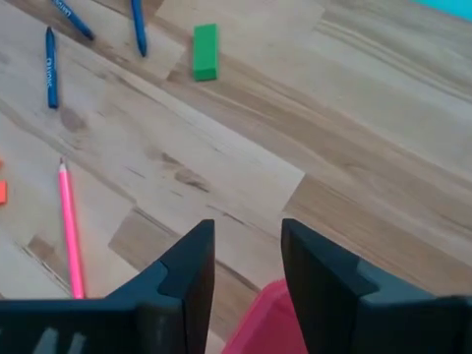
### If a spotlight crossed the photo starting at the left edge, would it light the pink pencil located at x=63, y=173 before or after lighting the centre?
Before.

### Which way do you tap the pink pencil located at x=63, y=173, left or right in this view, to close the gap between it and the small green eraser block located at x=206, y=32?
Right.

